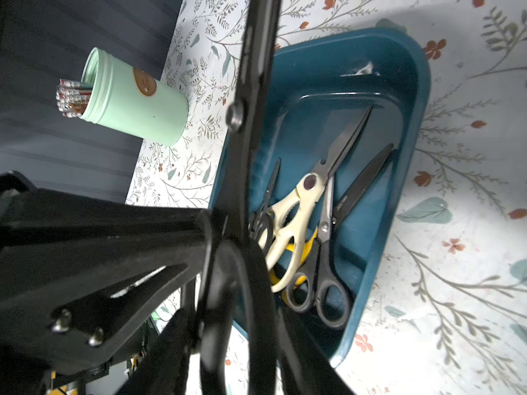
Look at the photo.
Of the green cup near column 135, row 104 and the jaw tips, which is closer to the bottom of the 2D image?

The jaw tips

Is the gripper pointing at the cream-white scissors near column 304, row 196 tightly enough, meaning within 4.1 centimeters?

No

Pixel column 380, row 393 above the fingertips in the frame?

No

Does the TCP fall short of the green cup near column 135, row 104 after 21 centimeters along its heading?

Yes

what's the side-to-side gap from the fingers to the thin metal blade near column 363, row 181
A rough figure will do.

Right: 11 centimeters

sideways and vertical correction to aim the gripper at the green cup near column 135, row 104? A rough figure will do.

Left: 17 centimeters; up: 5 centimeters

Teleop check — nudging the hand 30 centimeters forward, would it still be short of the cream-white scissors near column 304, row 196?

No

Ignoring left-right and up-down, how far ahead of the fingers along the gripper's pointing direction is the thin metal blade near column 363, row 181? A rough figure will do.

12 centimeters

